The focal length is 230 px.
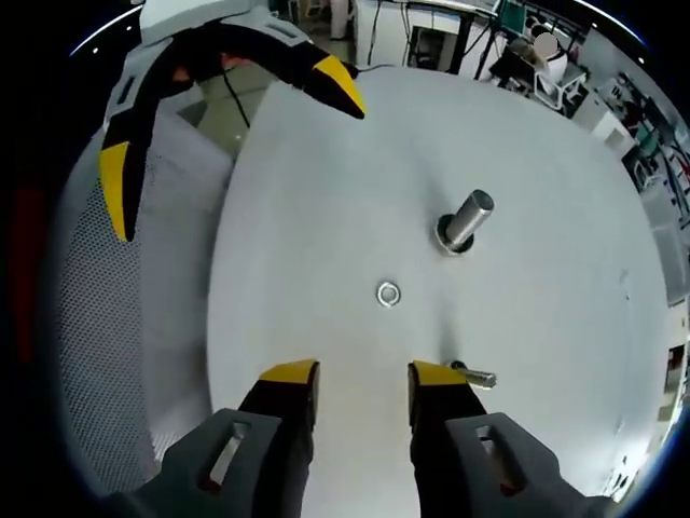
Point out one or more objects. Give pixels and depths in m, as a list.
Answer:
- large upright bolt (466,220): 0.144 m
- small upright bolt (475,377): 0.112 m

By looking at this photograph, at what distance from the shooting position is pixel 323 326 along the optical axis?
6.61 inches

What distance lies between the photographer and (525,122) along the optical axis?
27.2 cm

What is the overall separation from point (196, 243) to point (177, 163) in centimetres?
8.7

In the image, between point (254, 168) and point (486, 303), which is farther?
point (254, 168)

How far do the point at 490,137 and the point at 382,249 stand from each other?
0.796ft

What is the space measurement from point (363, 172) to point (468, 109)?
0.765 ft

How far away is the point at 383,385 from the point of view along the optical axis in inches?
5.99

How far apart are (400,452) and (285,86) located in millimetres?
500

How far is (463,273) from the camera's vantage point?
0.592 ft

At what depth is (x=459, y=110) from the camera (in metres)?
0.264

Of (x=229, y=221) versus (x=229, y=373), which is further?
(x=229, y=221)

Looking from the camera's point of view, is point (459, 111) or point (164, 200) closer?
point (164, 200)

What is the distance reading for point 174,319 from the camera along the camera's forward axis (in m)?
0.152

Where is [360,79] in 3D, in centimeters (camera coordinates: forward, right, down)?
(29.0, 1.0, -30.7)

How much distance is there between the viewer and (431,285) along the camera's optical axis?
6.99 inches

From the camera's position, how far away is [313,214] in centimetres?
20.0

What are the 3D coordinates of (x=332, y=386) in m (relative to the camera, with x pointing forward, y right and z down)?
(0.152, -0.016, 0.092)
